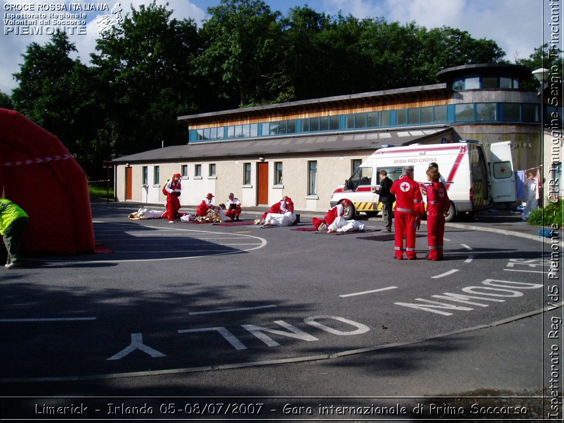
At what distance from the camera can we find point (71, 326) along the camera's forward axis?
6.05m

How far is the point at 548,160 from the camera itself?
2745 centimetres

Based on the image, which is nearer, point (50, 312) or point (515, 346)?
point (515, 346)

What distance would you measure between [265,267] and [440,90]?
84.2ft

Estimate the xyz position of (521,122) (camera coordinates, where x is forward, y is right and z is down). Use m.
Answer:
(32.41, 14.90, -5.52)

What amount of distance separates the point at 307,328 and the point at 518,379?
7.69 ft

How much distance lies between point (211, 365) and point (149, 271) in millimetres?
5379

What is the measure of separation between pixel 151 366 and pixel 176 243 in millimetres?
10152

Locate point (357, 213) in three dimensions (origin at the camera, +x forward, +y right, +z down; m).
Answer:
(23.03, 3.32, 0.11)

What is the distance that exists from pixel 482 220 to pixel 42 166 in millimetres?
17568

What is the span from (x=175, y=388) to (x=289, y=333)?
187cm

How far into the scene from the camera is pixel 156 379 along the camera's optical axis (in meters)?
4.41

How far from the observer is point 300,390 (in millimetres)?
4219

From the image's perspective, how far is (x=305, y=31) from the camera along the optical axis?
55031 mm

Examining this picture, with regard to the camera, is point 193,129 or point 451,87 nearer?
point 451,87

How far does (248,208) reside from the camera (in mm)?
32875

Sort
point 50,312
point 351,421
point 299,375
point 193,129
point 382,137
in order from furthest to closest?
point 193,129, point 382,137, point 50,312, point 299,375, point 351,421

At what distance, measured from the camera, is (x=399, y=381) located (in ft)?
14.5

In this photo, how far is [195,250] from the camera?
13.1m

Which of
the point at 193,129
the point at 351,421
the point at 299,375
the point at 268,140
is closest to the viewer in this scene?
the point at 351,421

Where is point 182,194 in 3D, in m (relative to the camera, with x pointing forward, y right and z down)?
(38.66, -7.37, -1.29)

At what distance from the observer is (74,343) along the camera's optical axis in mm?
5414

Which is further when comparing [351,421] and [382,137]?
[382,137]
